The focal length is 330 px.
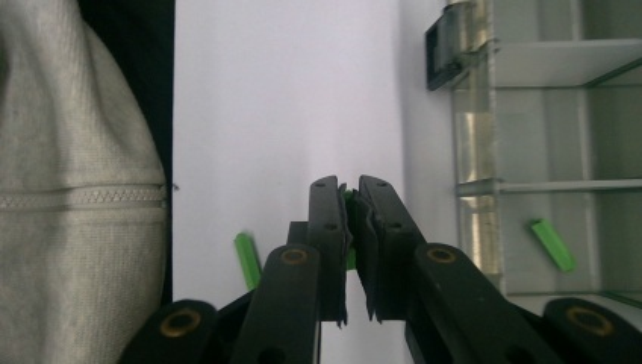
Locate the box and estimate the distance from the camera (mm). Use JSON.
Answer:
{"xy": [477, 114], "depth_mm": 119}

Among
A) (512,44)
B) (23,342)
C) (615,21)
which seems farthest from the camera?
(23,342)

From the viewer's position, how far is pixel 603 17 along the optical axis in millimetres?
144

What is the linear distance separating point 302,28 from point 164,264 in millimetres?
149

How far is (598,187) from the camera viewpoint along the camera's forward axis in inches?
4.56

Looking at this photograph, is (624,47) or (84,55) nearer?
(624,47)

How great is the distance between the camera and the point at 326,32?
156mm

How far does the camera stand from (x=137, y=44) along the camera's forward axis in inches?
9.32

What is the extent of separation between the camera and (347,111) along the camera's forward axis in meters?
0.154

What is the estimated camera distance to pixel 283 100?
15.5 centimetres

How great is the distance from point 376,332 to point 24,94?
22.1cm

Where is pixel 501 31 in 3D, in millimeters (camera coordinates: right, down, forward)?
(86, -72, 155)

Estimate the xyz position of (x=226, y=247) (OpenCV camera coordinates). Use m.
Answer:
(-0.043, 0.030, 0.152)

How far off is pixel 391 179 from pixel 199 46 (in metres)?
0.111

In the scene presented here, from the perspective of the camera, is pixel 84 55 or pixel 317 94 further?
pixel 84 55

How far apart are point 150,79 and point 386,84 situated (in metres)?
0.172

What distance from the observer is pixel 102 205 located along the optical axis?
0.166 m

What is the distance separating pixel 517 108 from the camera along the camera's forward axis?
0.501ft
